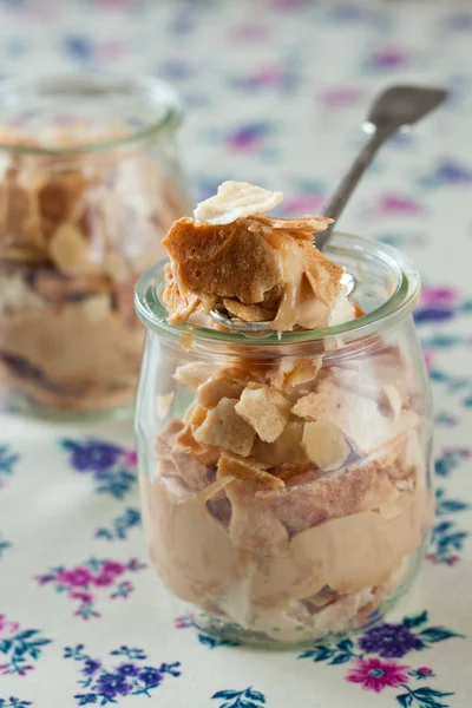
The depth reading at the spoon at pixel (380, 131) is 50.3 cm.
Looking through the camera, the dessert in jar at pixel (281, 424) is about 40.5 cm away.
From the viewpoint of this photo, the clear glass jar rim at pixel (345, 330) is 40.7 cm away.
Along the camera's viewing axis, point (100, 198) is 54.3 cm out.
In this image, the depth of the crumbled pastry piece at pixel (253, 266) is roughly 39.8 cm.
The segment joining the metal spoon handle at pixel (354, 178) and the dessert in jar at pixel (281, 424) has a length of 10.0 cm.
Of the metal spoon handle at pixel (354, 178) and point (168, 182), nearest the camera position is the metal spoon handle at pixel (354, 178).
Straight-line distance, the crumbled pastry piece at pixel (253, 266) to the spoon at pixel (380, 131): 12.1 cm.
